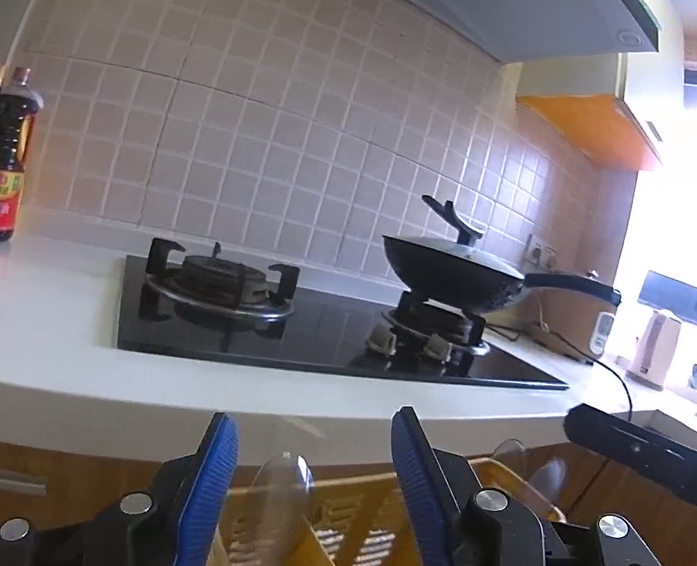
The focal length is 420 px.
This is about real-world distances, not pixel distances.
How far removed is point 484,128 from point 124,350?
1.079 metres

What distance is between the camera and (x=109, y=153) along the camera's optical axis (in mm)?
690

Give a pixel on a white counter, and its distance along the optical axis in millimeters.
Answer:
(41, 337), 282 millimeters

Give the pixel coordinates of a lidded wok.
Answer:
(454, 275)

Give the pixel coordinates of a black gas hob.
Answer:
(316, 330)

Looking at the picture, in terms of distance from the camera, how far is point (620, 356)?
136.9cm

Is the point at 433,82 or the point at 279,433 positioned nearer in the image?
the point at 279,433

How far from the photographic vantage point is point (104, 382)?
0.258 m

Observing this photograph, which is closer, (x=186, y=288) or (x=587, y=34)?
(x=186, y=288)

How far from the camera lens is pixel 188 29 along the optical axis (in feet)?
2.278

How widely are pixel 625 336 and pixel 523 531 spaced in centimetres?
172.7

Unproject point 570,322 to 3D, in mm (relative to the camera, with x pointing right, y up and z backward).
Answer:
(651, -104, -1117)

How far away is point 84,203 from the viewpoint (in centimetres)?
68.9

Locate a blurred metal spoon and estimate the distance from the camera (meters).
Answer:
[282, 502], 0.157 meters

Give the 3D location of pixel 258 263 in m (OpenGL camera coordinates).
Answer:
(-0.187, 0.041, -0.870)

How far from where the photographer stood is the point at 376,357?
51.2cm

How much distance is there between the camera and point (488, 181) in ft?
3.747

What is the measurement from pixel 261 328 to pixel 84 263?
31.4cm

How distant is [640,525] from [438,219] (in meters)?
0.970

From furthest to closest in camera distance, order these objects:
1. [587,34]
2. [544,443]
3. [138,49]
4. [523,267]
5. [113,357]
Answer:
[523,267], [587,34], [138,49], [544,443], [113,357]

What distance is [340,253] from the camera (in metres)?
0.981
